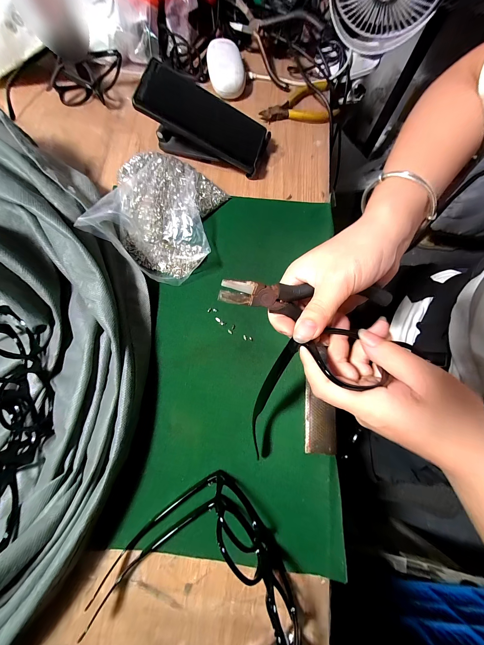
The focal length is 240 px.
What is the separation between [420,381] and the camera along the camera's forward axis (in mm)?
147

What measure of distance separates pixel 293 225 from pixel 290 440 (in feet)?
0.890

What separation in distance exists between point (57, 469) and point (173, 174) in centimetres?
35.2

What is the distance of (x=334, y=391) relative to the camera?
15.5 cm

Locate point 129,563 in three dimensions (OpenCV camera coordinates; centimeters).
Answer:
(-11.0, 23.4, 22.9)

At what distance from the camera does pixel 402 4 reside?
0.338 meters

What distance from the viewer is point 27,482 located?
0.796 ft

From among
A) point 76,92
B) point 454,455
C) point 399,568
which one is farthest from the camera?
point 399,568

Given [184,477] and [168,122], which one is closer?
[184,477]

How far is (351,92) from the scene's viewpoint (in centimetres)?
41.2

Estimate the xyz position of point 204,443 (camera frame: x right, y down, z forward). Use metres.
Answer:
(-0.042, 0.132, 0.259)

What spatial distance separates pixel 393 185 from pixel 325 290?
10.5 cm

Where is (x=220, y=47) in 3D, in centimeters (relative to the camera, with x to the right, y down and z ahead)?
(-3.3, -42.1, 36.2)

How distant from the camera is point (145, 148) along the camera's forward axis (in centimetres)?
35.9

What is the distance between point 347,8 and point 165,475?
70.5 centimetres

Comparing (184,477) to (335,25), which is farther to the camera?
(335,25)

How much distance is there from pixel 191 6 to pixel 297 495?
69.4 cm

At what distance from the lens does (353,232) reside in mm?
172

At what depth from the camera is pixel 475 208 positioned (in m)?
0.805

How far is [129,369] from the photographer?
24.4 centimetres

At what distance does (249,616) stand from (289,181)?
500 millimetres

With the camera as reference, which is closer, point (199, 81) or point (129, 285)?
point (129, 285)

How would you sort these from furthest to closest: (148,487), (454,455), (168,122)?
(168,122) > (148,487) > (454,455)
